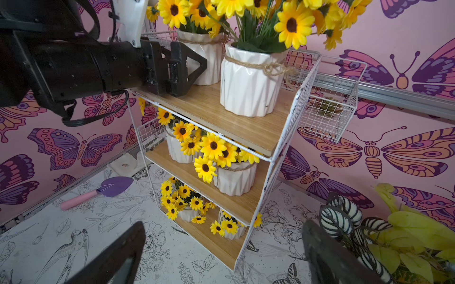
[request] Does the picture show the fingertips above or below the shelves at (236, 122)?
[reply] below
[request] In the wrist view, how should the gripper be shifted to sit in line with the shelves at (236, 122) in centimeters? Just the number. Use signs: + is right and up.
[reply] 1.5, 0.9
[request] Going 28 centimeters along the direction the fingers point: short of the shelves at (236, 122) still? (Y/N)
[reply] N
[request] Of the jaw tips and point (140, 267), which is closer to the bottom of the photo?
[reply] point (140, 267)
